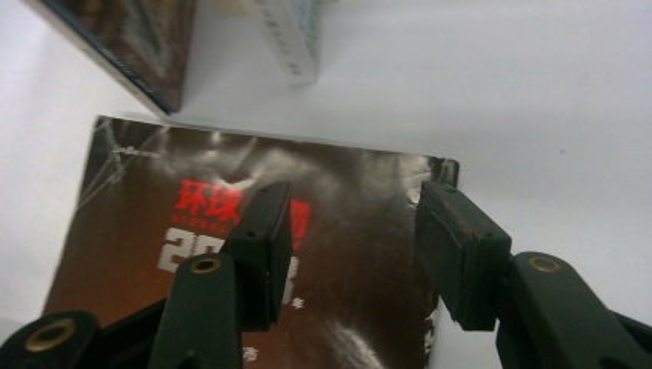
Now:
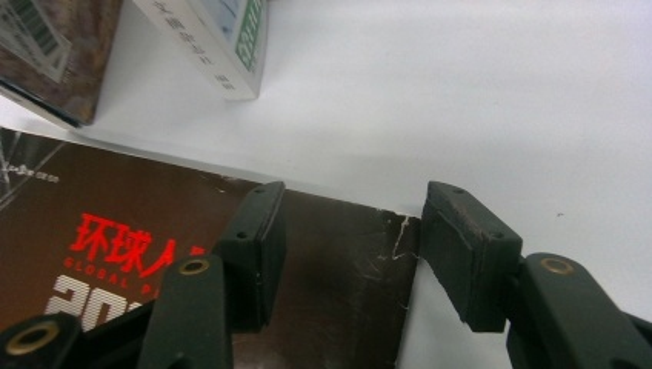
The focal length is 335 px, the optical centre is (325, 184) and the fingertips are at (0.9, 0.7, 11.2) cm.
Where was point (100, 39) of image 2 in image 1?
[183, 43]
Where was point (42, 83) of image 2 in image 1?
[155, 79]
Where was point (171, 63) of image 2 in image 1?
[241, 59]
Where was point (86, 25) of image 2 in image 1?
[176, 32]
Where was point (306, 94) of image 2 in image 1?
[356, 77]
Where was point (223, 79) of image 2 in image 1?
[294, 66]
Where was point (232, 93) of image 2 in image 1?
[298, 77]
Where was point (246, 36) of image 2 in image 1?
[311, 32]
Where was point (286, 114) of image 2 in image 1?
[341, 93]
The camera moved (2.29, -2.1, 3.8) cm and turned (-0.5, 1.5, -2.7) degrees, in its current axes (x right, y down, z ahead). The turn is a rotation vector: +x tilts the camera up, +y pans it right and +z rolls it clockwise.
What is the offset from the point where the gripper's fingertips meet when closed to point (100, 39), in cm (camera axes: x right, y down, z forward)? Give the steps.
Same point in image 1: (183, 43)
Lens distortion: small
With the camera's turn undone = (183, 43) rotated by (0.5, -1.5, 2.7) degrees = (179, 31)
Shift in x = 179 − 100 = 79 px
Pixels from centre = 179 − 325 = -146 px
Depth = (focal length × move right − pixels from centre × move ahead) / shift = (335 × 2.29 − (-146) × 3.8) / 79 = (767.15 − (-554.8)) / 79 = 1321.95 / 79 = 16.7 cm
Right of the camera ≈ -11.3 cm
Down from the camera ≈ -7.4 cm
From the fingertips = (right, down, depth) − fingertips = (-11.3, -7.4, 16.7) − (0.9, 0.7, 11.2) = (-12.2, -8.1, 5.5) cm
Between the fingers? no
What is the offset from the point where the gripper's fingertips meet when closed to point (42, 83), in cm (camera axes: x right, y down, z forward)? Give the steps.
Same point in image 1: (155, 79)
Lens distortion: small
With the camera's turn undone = (155, 79) rotated by (0.5, -1.5, 2.7) degrees = (149, 66)
Shift in x = 149 − 42 = 107 px
Pixels from centre = 149 − 325 = -176 px
Depth = (focal length × move right − pixels from centre × move ahead) / shift = (335 × 2.29 − (-176) × 3.8) / 107 = (767.15 − (-668.8)) / 107 = 1435.95 / 107 = 13.4 cm
Right of the camera = (x − centre x) × depth / focal length = (42 − 325) × 13.4 / 335 = -11.3 cm
Down from the camera = (y − centre y) × depth / focal length = (83 − 184) × 13.4 / 335 = -4.0 cm
From the fingertips = (right, down, depth) − fingertips = (-11.3, -4.0, 13.4) − (0.9, 0.7, 11.2) = (-12.2, -4.7, 2.2) cm
Between the fingers? no
